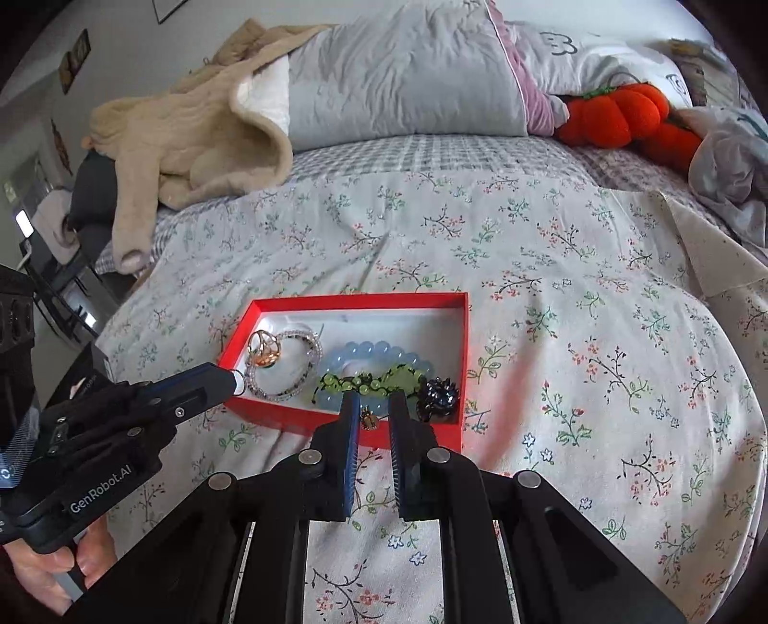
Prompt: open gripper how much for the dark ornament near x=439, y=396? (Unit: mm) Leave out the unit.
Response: 21

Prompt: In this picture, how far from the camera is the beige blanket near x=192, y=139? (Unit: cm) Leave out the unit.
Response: 69.3

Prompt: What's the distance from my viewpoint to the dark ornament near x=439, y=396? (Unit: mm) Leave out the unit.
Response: 141

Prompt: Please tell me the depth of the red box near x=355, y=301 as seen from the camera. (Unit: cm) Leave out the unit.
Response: 21.3

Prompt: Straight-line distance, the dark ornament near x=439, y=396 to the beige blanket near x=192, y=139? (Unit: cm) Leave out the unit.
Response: 106.0

